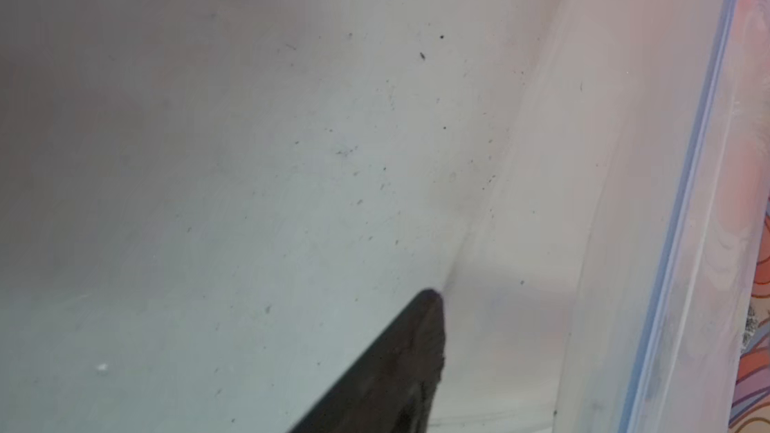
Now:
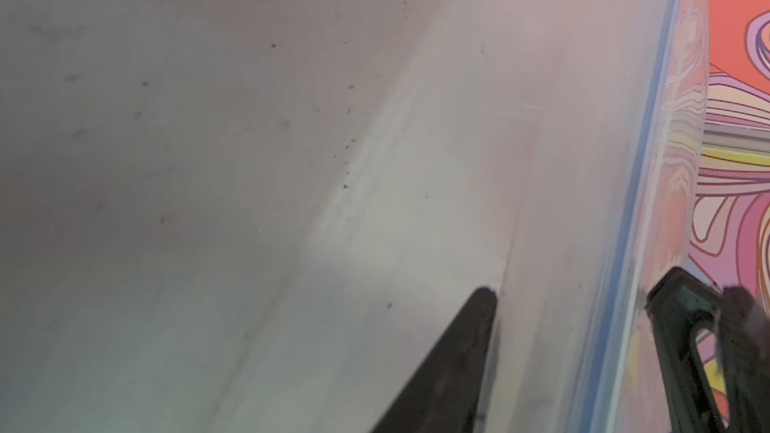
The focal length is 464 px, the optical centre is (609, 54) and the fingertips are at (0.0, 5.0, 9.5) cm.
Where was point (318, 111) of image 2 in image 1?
[471, 162]
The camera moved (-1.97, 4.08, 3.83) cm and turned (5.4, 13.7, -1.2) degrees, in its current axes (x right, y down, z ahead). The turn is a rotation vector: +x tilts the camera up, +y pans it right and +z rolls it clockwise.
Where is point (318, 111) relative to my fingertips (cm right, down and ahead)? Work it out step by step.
Same point in image 1: (471, 162)
Lens distortion: small
Corrected for the turn = (471, 162) rotated by (-5.4, -13.7, 1.2) degrees = (329, 220)
Parallax in y = 220 - 111 = 109 px
Pixels from centre = 220 - 54 = 166 px
Depth = (focal length × move down - pixels from centre × move ahead) / parallax = (464 × 4.08 - 166 × 3.83) / 109 = (1893.12 - 635.78) / 109 = 1257.34 / 109 = 11.5 cm
Right of the camera = (x - centre x) × depth / focal length = (318 - 609) × 11.5 / 464 = -7.2 cm
Down from the camera = (y - centre y) × depth / focal length = (111 - 54) × 11.5 / 464 = 1.4 cm
From the fingertips = (right, down, depth) - fingertips = (-7.2, 1.4, 11.5) - (0.0, 5.0, 9.5) = (-7.2, -3.6, 2.0) cm
Would closing now pinch that exact spot? no
